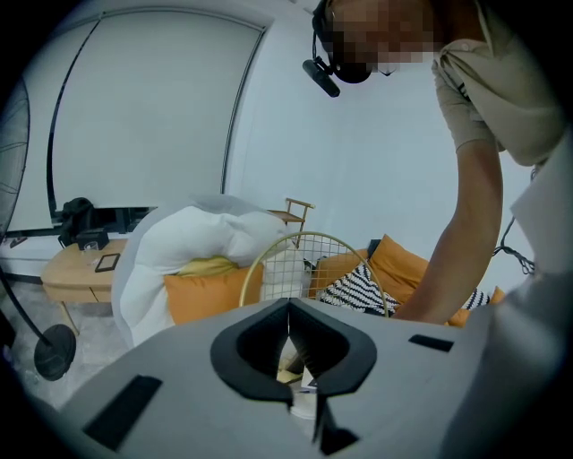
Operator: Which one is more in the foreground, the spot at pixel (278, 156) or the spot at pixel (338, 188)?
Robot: The spot at pixel (278, 156)
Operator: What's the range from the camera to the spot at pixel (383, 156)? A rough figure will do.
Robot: 38 inches
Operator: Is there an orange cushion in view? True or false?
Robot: True
